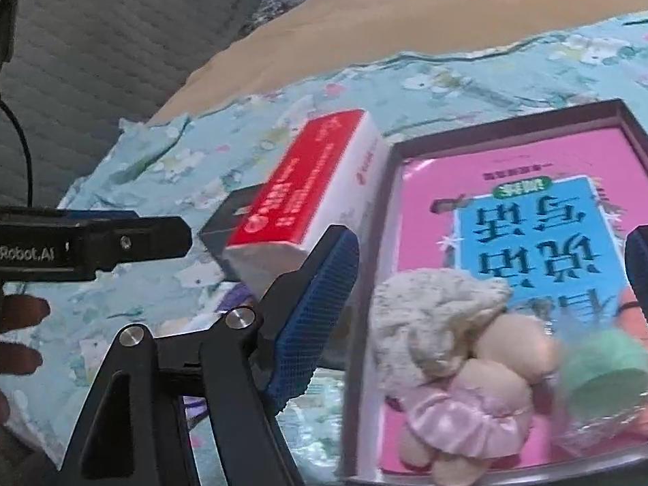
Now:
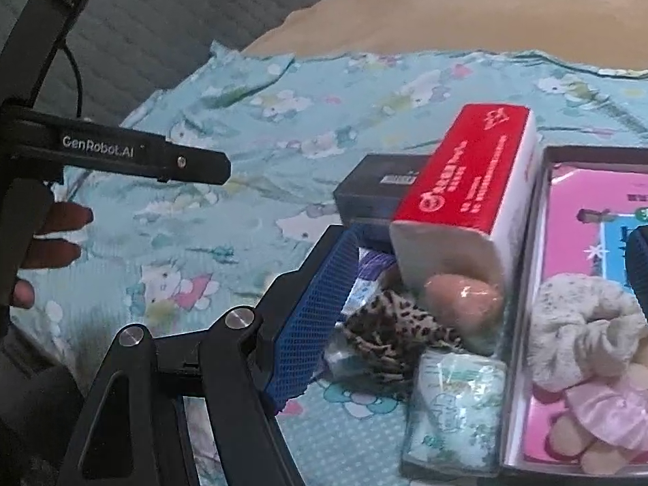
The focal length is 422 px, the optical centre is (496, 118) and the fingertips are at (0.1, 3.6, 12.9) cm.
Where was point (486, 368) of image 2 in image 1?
[326, 380]
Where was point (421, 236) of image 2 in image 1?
[251, 258]
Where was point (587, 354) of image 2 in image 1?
[419, 354]
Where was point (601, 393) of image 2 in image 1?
[431, 396]
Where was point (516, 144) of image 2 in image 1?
[342, 148]
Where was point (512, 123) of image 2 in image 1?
[343, 128]
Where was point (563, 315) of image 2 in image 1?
[399, 315]
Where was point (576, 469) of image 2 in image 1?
[429, 480]
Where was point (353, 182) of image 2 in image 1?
[214, 221]
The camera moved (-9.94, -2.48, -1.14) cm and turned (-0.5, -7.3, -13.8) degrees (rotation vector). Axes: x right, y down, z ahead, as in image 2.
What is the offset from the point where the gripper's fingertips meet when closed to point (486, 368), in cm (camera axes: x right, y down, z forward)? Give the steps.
Match in image 1: (326, 380)
Lens distortion: too large to triangulate
Estimated depth ≈ 21.9 cm
Right of the camera ≈ -0.6 cm
Down from the camera ≈ 14.8 cm
Offset = (right, down, depth) − fingertips = (-0.6, 14.8, 21.9) − (0.1, 3.6, 12.9) = (-0.7, 11.2, 9.0) cm
Would the fingertips close on that exact spot? no
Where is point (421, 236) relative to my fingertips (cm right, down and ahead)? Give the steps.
Match in image 1: (251, 258)
Lens distortion: too large to triangulate
Estimated depth ≈ 26.5 cm
Right of the camera ≈ -4.9 cm
Down from the camera ≈ 7.7 cm
Offset = (right, down, depth) − fingertips = (-4.9, 7.7, 26.5) − (0.1, 3.6, 12.9) = (-5.0, 4.1, 13.6) cm
Would the fingertips close on that exact spot? no
